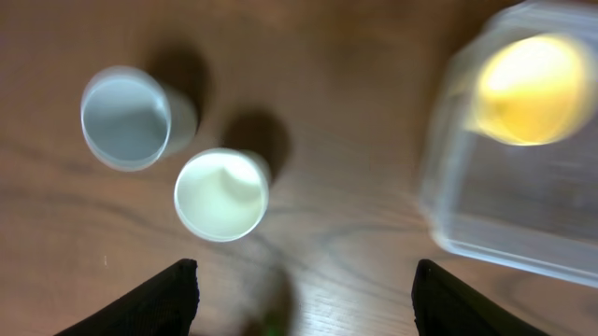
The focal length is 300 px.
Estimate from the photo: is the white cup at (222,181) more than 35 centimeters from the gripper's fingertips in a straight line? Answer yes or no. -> No
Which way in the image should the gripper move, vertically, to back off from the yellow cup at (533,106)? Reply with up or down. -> Down
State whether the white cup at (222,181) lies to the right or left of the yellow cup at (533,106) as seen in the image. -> Left
